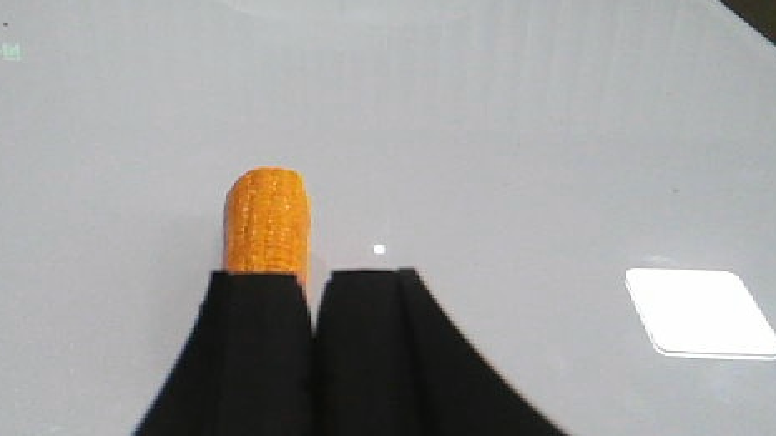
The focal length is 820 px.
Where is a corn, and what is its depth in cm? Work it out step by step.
Position in the image: (268, 212)
Opposite edges: (224, 224), (307, 227)
Span in pixels = sqrt((307 - 224)^2 + (227 - 224)^2) = 83 px
True span: about 3.9 cm
Depth = focal length * true span / span in pixels = 820 * 3.9 / 83 = 38.5 cm
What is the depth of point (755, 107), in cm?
58.3
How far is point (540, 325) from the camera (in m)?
0.382
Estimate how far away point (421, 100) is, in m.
0.597
